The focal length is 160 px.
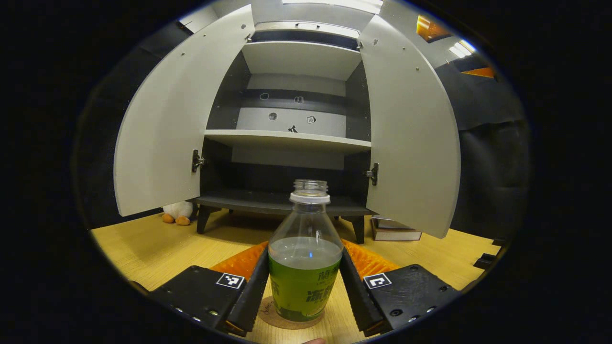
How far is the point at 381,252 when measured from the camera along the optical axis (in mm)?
355

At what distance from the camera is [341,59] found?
444 millimetres

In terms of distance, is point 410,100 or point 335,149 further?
point 335,149

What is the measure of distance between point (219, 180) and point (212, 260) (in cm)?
30.6

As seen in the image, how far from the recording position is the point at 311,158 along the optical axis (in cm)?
60.6

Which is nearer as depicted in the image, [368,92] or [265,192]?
[368,92]

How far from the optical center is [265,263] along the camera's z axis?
0.338 ft

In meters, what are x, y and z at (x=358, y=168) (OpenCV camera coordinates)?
(0.155, -0.022, 0.473)

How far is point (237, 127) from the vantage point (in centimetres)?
57.8

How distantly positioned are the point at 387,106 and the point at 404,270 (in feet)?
1.211

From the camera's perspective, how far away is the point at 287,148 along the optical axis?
0.532 metres

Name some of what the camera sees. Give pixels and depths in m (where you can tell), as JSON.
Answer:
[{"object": "cabinet", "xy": [287, 138], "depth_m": 0.359}, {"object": "round coaster", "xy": [287, 319]}, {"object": "bottle", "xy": [305, 258], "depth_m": 0.093}, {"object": "wooden table", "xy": [158, 253]}, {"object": "small plush toy", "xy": [176, 212]}]

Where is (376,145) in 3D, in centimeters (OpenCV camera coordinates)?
(17.2, -8.6, 36.4)

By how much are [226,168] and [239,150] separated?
3.82 inches

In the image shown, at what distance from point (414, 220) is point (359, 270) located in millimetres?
199

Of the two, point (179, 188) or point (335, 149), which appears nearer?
point (179, 188)

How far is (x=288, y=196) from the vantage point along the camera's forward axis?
52.1 cm

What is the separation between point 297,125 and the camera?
61.1 cm
